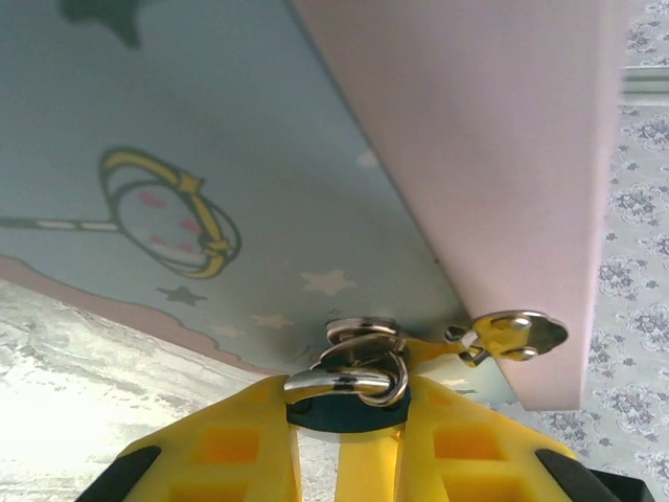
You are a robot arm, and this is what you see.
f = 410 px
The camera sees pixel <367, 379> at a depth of 7.2 cm.
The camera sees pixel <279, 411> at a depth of 7.4 cm.
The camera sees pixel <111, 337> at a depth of 13.2 cm.
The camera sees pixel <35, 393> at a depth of 11.8 cm.
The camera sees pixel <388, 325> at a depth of 7.1 cm.
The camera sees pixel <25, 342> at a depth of 11.3 cm.
